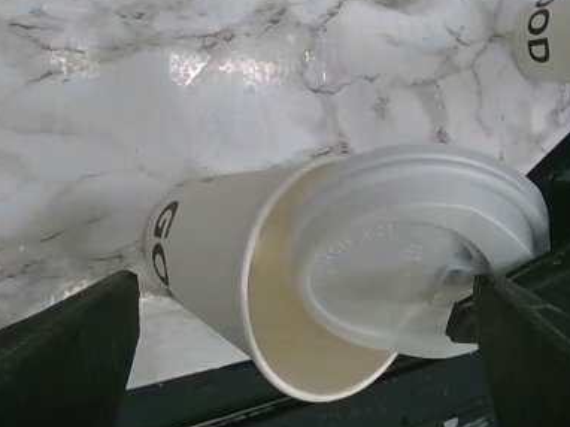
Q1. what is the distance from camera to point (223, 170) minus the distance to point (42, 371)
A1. Point (223, 170) is 20.1 cm farther back.

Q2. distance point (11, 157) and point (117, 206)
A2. It comes to 4.8 cm.

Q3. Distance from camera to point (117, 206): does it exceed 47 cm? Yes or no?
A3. no

